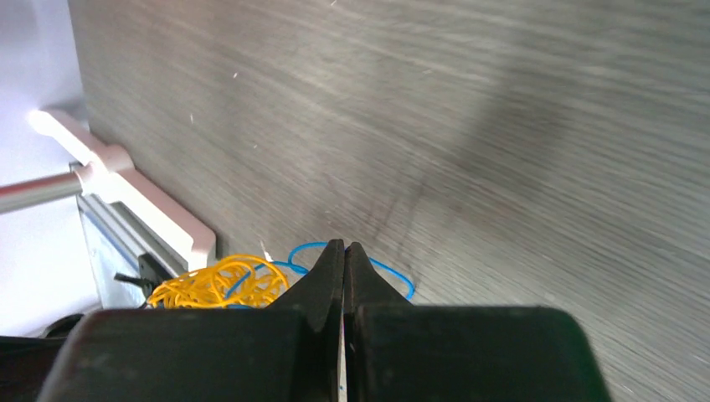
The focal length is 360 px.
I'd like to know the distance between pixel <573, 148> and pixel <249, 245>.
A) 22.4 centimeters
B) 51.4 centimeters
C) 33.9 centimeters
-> A
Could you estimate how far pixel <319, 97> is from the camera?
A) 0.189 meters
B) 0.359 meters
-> A
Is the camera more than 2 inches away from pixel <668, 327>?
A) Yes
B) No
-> A
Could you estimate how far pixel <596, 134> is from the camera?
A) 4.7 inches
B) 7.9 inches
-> A
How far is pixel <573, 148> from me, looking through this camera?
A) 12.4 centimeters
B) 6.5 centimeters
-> A
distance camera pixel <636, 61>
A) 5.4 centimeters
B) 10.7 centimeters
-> B
